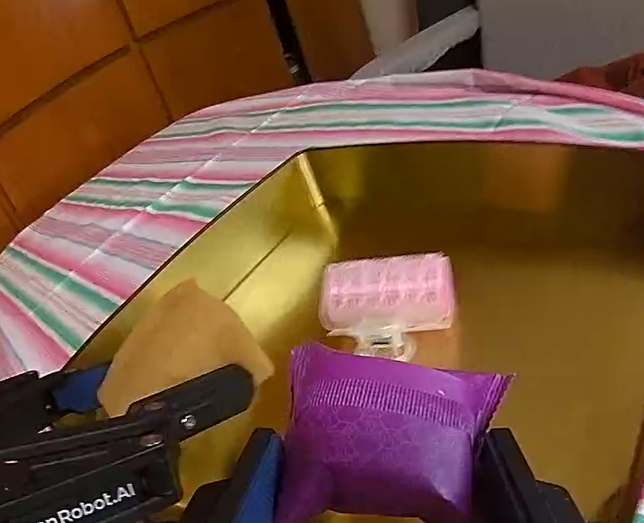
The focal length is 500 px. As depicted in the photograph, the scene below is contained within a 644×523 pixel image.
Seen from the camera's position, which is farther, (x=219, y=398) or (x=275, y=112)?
(x=275, y=112)

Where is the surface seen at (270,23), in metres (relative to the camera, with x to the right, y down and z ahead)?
(-0.143, -0.614, 1.171)

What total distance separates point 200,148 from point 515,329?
540 millimetres

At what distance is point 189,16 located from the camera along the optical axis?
98.7 centimetres

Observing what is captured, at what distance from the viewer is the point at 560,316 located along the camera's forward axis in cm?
23.3

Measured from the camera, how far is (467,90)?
1.707ft

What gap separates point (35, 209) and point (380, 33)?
1.14m

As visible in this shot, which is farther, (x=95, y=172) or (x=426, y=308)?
(x=95, y=172)

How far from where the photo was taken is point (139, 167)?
2.348 feet

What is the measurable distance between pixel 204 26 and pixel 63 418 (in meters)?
1.03

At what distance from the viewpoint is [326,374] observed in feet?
0.40

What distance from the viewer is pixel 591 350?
21.0 centimetres

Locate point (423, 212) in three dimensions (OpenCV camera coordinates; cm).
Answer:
(7.3, -3.6, 35.3)

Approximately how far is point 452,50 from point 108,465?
105.2 cm

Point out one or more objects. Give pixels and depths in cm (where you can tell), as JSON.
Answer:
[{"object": "purple packet", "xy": [392, 430], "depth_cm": 10.6}, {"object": "roller", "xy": [392, 292], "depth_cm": 24.7}, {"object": "sponge", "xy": [189, 341]}]

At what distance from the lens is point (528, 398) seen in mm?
203

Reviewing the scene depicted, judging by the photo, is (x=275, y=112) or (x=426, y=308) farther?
(x=275, y=112)

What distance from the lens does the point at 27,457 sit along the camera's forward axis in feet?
0.39
